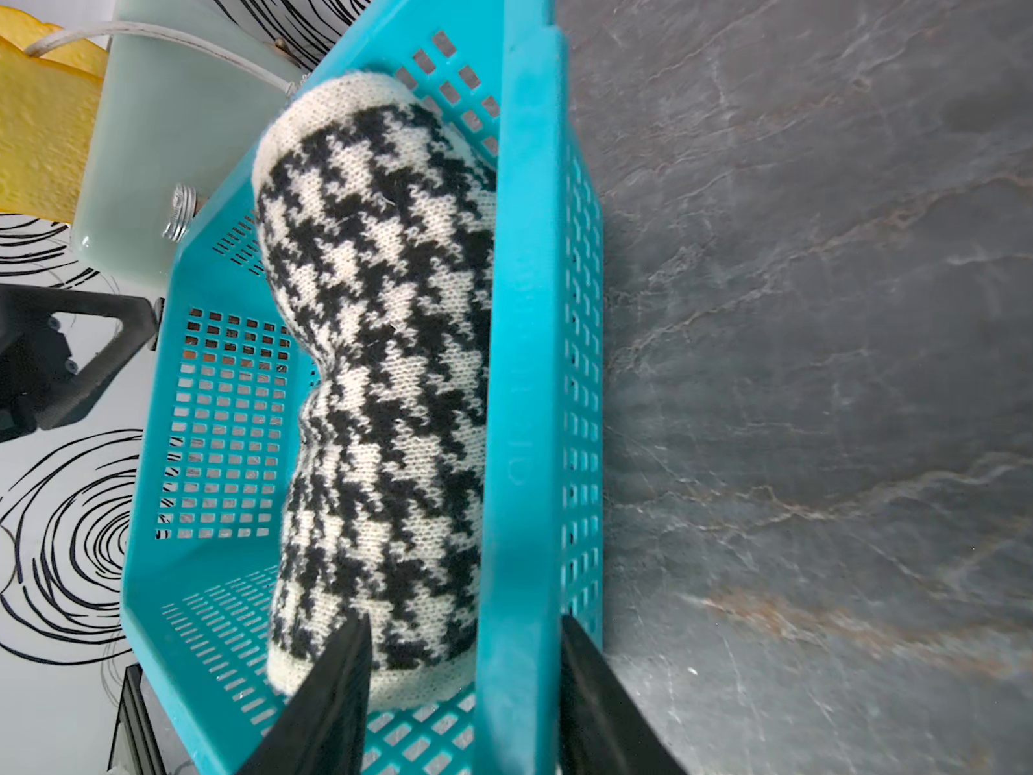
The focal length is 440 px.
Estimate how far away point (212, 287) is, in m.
0.314
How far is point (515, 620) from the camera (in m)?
0.085
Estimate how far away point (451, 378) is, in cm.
14.4
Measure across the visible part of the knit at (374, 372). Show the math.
Physical span ≈ 20.4 cm
Opposite edges: (374, 74), (374, 709)
Apparent span = 709 - 74 = 635 px
